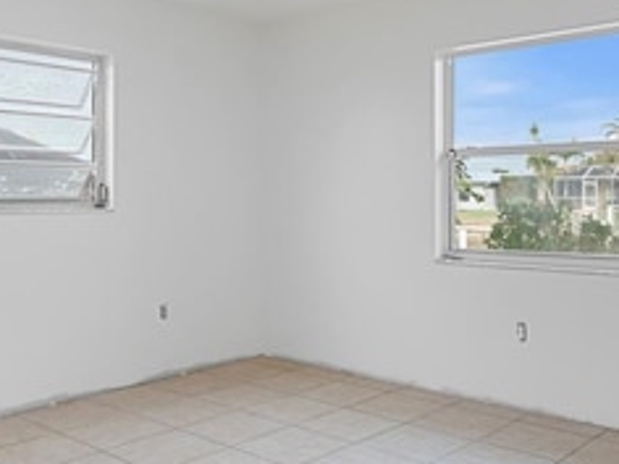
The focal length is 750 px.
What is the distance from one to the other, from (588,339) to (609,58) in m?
1.50

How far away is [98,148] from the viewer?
4732 mm

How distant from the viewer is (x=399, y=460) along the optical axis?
3496 millimetres

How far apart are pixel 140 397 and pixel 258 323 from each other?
1234 mm

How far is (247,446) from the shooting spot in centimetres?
369

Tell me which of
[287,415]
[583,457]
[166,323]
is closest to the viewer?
[583,457]

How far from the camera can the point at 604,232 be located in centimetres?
399

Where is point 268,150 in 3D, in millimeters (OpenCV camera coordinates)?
(-294, -620, 5571)

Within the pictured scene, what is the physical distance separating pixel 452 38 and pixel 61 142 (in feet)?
8.03

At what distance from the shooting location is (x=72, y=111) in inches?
181

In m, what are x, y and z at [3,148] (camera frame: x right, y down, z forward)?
(-1.73, -0.49, 4.31)

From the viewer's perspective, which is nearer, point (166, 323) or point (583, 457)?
point (583, 457)

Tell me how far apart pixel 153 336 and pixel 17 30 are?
81.6 inches

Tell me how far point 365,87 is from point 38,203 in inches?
85.2

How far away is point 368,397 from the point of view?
14.9ft

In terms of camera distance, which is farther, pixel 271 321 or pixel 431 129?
pixel 271 321

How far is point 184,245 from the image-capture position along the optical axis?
515cm

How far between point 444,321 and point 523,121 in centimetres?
129

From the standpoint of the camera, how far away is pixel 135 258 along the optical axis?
486 centimetres

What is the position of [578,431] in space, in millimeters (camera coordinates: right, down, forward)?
(1384, 1011, 3848)

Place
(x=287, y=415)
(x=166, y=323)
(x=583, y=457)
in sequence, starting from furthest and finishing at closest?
1. (x=166, y=323)
2. (x=287, y=415)
3. (x=583, y=457)

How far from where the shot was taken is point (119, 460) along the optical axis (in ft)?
11.7

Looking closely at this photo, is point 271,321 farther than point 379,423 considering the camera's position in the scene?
Yes
